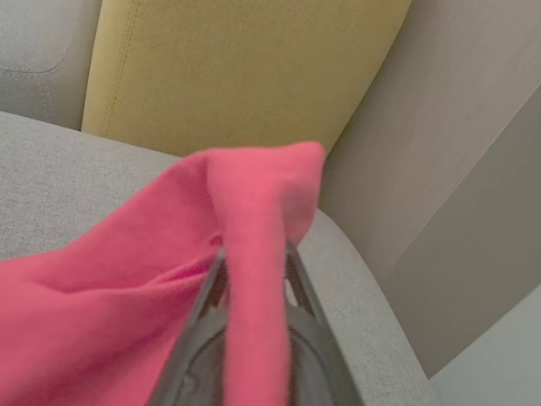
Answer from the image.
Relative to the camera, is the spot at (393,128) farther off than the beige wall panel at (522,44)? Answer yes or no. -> yes
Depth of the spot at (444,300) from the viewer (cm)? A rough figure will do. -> around 55 centimeters
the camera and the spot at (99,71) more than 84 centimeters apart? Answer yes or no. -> no
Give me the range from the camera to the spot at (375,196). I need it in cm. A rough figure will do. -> around 52 centimeters
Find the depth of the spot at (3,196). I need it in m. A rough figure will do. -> around 0.26 meters
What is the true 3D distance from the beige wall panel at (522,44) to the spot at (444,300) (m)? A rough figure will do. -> around 0.31 meters
